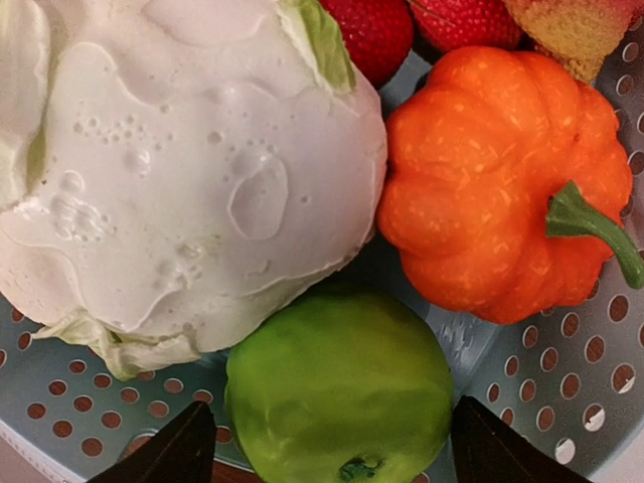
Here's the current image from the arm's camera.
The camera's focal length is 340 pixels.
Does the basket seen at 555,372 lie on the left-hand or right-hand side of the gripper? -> Right
